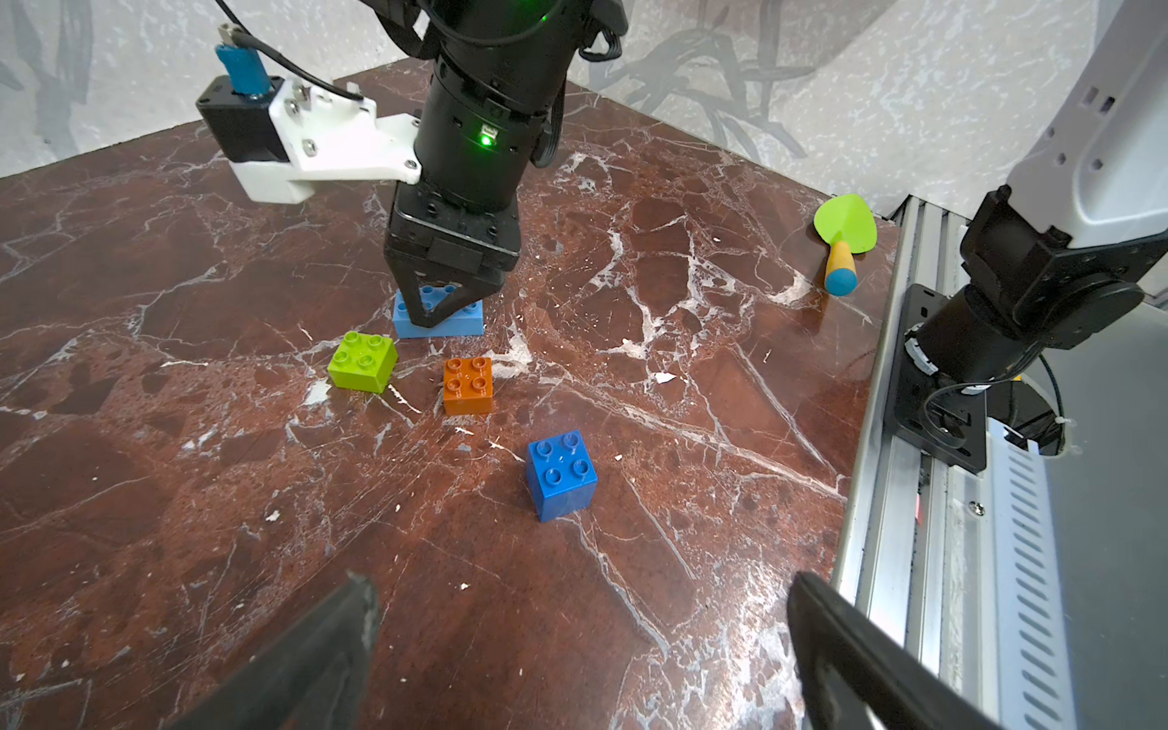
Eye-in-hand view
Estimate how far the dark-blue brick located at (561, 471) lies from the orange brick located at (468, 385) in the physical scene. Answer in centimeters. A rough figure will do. 9
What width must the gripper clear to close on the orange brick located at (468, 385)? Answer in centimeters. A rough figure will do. 3
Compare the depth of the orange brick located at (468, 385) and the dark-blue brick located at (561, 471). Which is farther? orange brick
